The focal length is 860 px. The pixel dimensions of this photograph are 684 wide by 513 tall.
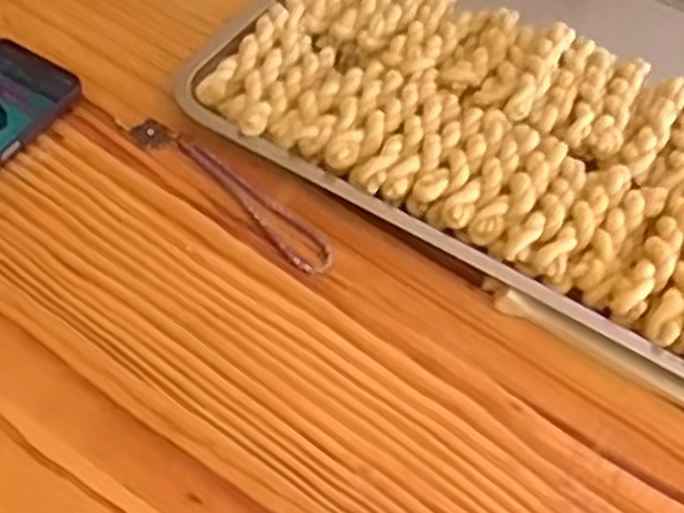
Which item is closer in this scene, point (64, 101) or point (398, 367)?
point (398, 367)

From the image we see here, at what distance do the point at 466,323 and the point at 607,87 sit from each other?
197 millimetres

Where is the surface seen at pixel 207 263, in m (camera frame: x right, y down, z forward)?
(-0.077, 0.004, 0.485)

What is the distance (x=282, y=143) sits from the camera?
0.528 meters

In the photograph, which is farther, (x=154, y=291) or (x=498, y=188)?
(x=498, y=188)

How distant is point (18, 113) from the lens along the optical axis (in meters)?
0.513

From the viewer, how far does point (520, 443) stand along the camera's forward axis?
1.470 ft

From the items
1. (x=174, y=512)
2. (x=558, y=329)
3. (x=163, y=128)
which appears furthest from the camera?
(x=163, y=128)

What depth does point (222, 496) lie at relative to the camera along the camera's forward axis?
40.5 cm

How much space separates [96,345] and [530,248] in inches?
9.75

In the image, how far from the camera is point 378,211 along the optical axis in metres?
0.525

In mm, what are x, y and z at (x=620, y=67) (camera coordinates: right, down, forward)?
(179, -122, 592)

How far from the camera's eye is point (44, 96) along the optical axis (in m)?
0.519

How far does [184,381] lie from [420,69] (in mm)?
260

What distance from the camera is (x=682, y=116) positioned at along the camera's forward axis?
0.575 meters

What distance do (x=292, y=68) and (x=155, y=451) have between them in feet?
0.869

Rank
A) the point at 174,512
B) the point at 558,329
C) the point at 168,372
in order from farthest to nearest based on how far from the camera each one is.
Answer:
the point at 558,329 > the point at 168,372 > the point at 174,512

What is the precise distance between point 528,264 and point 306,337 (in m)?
0.134

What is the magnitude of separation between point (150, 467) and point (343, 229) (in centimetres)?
18.6

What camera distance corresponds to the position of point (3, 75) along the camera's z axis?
525mm

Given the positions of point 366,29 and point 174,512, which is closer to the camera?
point 174,512

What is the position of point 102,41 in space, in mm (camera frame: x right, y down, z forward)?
(-164, -146, 581)

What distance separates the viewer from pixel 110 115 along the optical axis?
538mm
